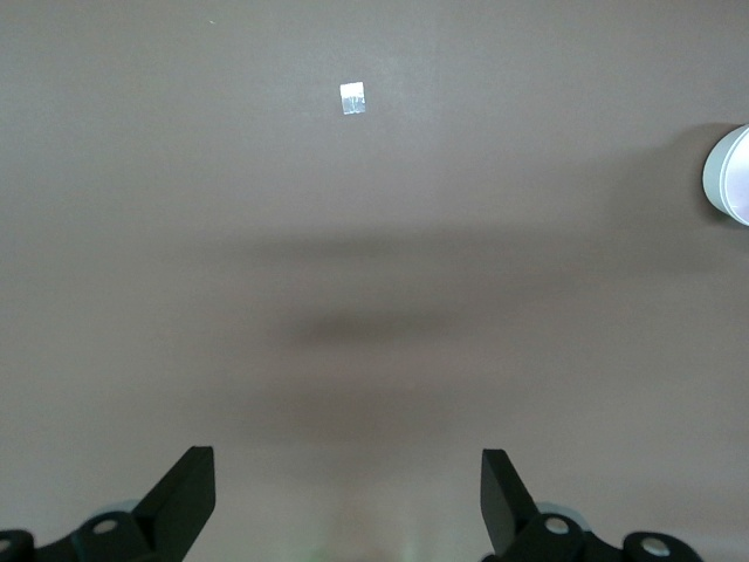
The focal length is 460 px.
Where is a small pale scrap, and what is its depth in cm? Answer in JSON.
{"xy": [352, 93], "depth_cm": 47.6}
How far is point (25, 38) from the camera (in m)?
0.458
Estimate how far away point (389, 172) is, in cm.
50.1
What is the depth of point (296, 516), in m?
0.637
